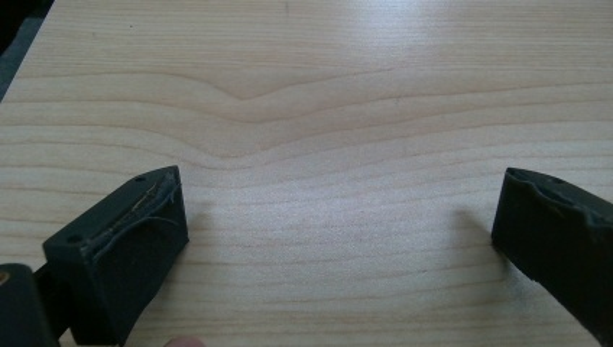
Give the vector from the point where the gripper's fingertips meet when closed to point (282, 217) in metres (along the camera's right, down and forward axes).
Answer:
(-0.019, 0.011, 0.016)

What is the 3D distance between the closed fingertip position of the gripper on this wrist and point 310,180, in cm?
2.5

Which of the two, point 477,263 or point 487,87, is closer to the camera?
point 477,263

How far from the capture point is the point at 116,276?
67 millimetres

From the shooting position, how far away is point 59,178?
0.138 metres

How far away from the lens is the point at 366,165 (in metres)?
0.140

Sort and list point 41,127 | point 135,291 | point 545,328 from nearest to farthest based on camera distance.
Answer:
point 135,291 → point 545,328 → point 41,127

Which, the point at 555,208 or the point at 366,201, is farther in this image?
the point at 366,201

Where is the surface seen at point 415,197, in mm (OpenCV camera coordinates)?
(46, 10, 133)

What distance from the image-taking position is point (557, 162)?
5.52 inches

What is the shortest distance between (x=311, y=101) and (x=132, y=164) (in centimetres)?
8.8

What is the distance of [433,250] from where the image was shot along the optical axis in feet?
0.404

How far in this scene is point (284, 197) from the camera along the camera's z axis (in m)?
0.133

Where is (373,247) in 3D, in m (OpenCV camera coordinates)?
(0.026, 0.029, 0.124)

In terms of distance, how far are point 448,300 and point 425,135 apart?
7.2cm

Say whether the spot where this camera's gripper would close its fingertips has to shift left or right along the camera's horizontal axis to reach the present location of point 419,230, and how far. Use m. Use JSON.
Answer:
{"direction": "right", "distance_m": 0.036}

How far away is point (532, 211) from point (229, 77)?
0.141 m

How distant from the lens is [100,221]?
66mm

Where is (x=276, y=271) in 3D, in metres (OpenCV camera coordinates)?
(-0.011, 0.037, 0.121)

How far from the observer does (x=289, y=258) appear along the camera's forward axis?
0.402ft

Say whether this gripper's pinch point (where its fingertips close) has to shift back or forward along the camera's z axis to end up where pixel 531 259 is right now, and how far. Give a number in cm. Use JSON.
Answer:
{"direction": "back", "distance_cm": 3.0}

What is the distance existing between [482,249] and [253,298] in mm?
91

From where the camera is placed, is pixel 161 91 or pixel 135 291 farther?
pixel 161 91

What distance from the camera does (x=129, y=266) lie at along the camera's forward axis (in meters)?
0.071

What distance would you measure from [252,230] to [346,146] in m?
0.056

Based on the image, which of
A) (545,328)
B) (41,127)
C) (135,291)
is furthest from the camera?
(41,127)

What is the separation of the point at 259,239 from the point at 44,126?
0.121 meters
